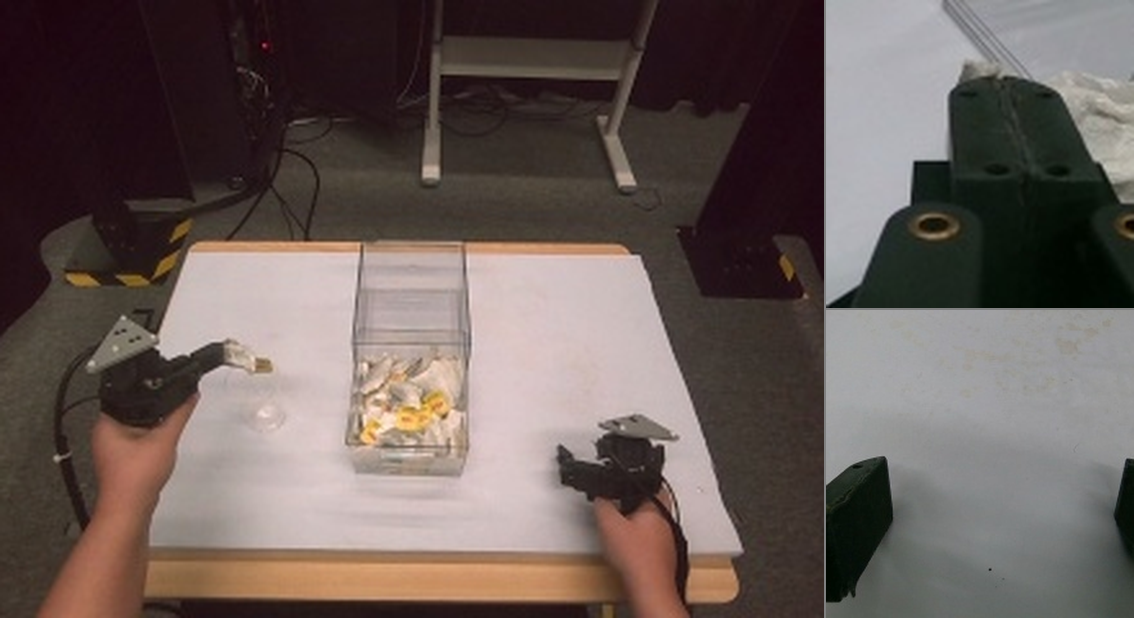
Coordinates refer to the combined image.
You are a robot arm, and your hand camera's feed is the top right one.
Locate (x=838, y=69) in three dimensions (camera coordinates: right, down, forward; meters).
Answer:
(-0.083, -0.050, 0.350)

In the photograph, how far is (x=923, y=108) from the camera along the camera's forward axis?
0.341 m

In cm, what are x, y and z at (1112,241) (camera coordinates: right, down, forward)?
(1.5, 1.0, 7.3)

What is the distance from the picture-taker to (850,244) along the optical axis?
0.914 feet

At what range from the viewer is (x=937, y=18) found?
398mm

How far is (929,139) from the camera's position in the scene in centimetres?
32.8

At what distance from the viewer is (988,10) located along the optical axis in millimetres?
360

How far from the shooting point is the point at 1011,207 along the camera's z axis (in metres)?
0.084

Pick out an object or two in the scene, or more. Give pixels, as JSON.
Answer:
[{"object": "tea bag", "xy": [980, 74]}]

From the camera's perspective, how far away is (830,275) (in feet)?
0.877

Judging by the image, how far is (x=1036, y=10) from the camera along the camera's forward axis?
12.69 inches
